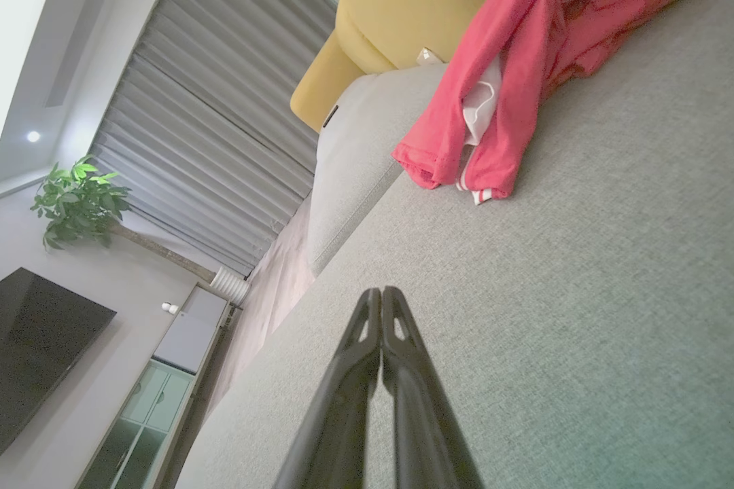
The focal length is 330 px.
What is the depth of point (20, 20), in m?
2.029
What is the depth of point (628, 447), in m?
0.117
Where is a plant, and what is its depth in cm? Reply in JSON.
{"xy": [79, 203], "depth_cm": 281.1}
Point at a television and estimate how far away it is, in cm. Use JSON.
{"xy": [11, 352], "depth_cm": 189.6}
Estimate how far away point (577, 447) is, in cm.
12.9
